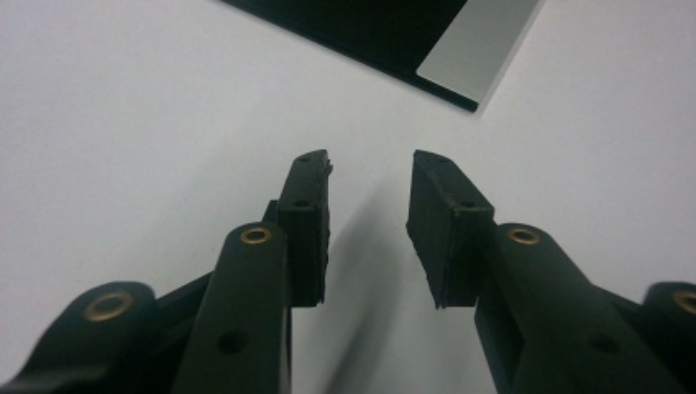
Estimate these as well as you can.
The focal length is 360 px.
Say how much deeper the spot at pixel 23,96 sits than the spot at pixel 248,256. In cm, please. 7.6 centimeters
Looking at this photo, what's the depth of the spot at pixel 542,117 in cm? 14.6 centimeters
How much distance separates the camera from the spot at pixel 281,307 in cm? 5.6 centimeters
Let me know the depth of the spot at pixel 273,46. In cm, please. 16.1 centimeters
